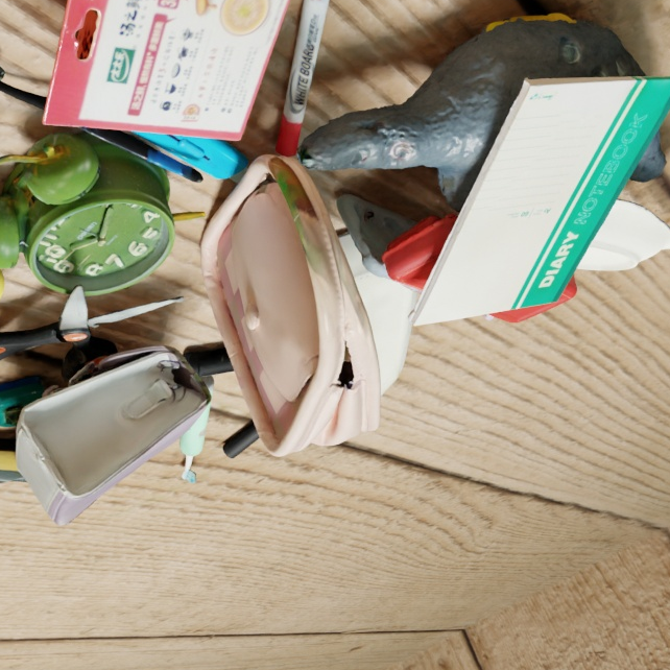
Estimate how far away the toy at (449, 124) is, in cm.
69.0
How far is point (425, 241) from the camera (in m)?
0.75
